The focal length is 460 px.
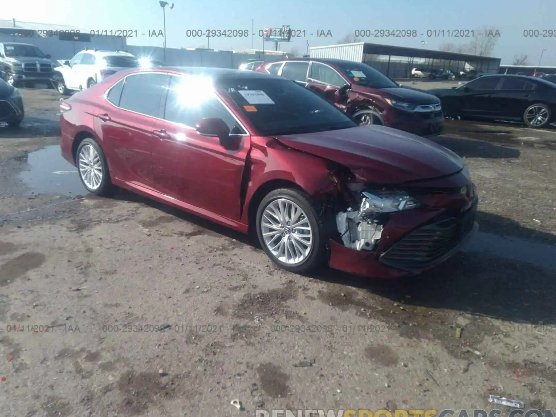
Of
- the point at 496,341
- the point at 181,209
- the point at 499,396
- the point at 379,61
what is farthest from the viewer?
the point at 379,61

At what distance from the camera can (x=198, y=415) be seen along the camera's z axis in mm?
2479

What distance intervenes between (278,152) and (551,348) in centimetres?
242

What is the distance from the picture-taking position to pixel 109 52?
16.3m

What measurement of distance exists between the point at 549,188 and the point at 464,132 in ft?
18.9

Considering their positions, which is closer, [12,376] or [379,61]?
[12,376]

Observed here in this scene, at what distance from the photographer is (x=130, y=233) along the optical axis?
4.81 m

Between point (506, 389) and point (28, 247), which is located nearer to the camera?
point (506, 389)

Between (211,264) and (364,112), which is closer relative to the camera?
(211,264)

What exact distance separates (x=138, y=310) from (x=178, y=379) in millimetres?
854

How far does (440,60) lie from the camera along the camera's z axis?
180 feet

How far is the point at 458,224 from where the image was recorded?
3.80 meters

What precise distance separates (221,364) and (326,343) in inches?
28.5

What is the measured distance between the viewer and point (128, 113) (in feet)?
17.0

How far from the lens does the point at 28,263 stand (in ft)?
13.5

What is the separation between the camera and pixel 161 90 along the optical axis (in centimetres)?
498

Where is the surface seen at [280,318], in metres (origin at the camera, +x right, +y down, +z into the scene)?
(0.02, 0.80, 3.38)

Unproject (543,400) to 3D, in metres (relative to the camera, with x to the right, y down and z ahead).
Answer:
(1.51, 1.09, 2.68)

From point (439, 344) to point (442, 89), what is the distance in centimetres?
1312

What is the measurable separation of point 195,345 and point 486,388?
1.80 m

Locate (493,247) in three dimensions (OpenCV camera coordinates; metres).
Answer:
(2.15, 0.39, 4.69)

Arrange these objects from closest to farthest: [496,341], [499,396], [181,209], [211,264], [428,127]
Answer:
[499,396]
[496,341]
[211,264]
[181,209]
[428,127]

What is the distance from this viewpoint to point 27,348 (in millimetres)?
2965
